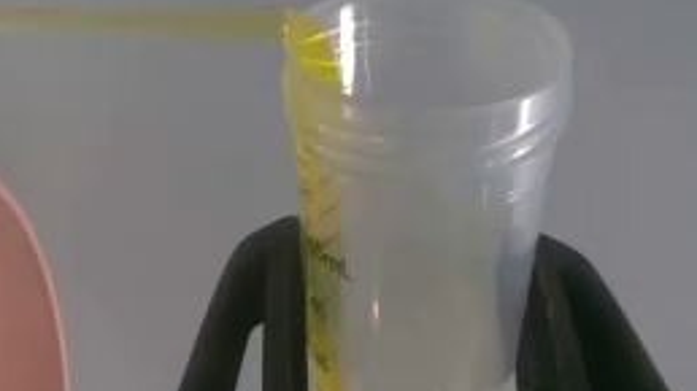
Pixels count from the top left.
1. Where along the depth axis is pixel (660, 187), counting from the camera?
Around 31.3 cm.
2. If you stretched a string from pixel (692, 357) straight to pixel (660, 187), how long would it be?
Around 6.7 cm.
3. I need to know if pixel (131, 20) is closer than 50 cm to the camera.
Yes.
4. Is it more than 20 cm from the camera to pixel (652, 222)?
Yes.
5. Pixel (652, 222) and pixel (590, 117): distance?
Around 4.5 cm.
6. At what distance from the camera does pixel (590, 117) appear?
Around 30.8 cm.
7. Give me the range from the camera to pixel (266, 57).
Around 30.1 cm.
